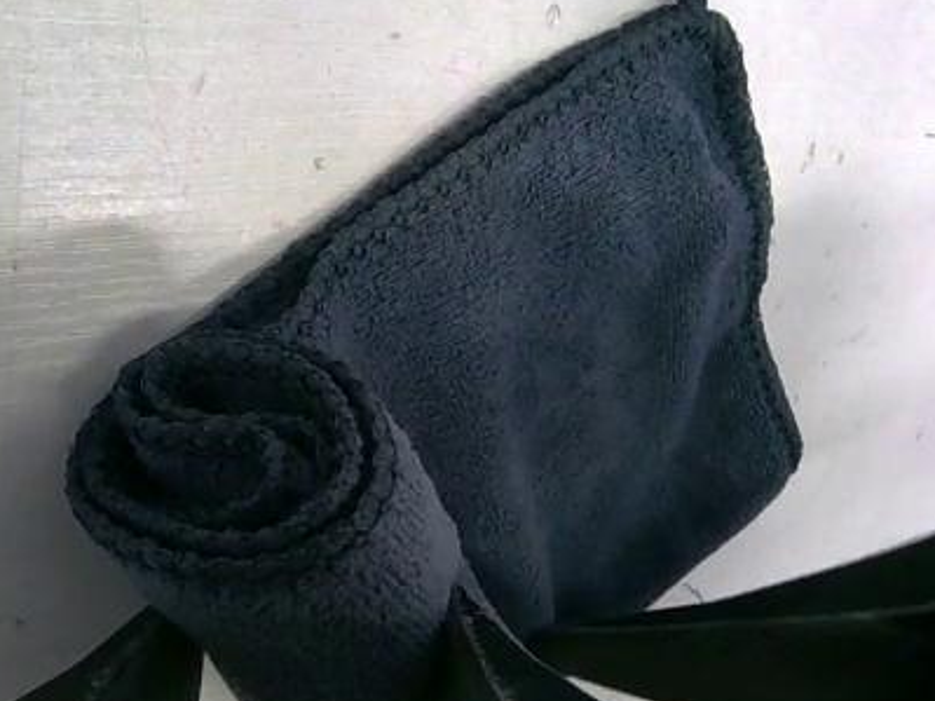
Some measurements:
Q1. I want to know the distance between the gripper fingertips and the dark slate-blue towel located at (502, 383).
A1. About 5.1 cm from the dark slate-blue towel located at (502, 383).

